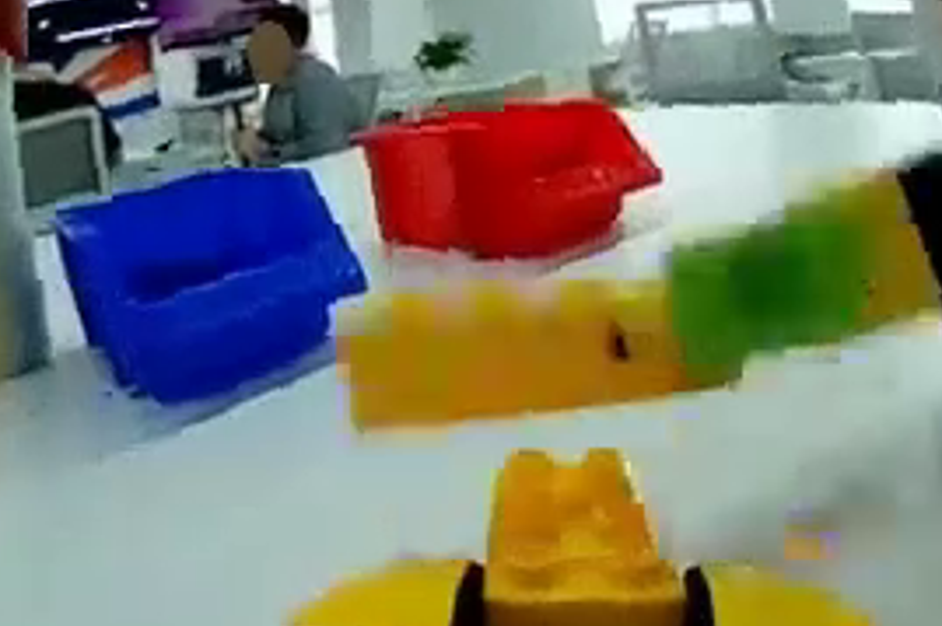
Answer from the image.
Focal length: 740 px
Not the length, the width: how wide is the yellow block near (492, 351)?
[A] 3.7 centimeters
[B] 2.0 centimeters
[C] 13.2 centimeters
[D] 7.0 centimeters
B
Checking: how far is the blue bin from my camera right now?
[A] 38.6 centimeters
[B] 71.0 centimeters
A
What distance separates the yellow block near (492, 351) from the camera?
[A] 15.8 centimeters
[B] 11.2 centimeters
B
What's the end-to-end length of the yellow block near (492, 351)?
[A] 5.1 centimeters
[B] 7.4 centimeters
A
